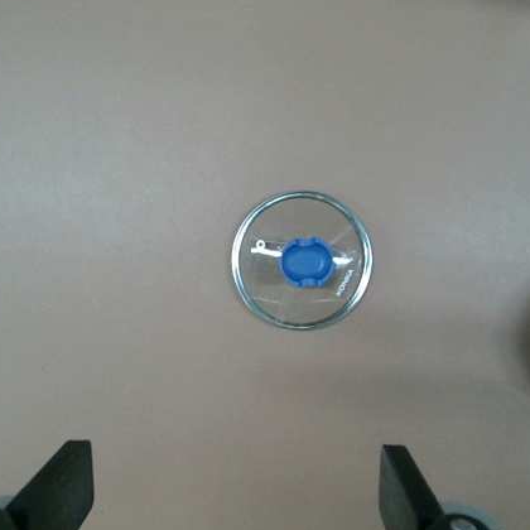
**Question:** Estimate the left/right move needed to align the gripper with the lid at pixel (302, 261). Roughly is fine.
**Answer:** I need to move sideways to line up with the lid at pixel (302, 261), and the move is 5 cm right.

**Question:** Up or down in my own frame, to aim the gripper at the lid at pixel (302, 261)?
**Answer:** To aim directly at the lid at pixel (302, 261), the end effector must shift, in its own frame, up.

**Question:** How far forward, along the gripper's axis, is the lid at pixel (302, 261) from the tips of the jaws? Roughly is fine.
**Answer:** The approach depth from the fingertips to the lid at pixel (302, 261) is about 40 cm.

